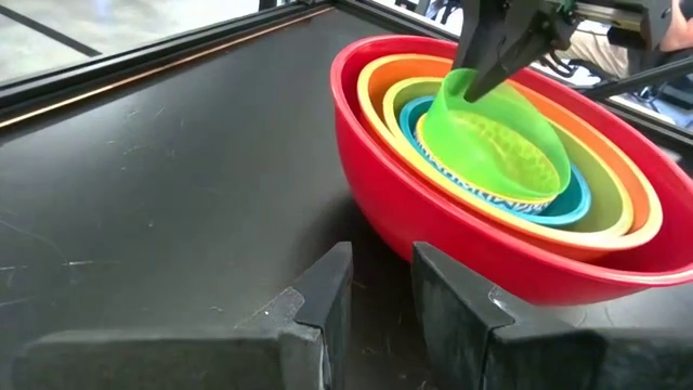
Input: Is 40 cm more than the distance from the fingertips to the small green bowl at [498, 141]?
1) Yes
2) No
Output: 1
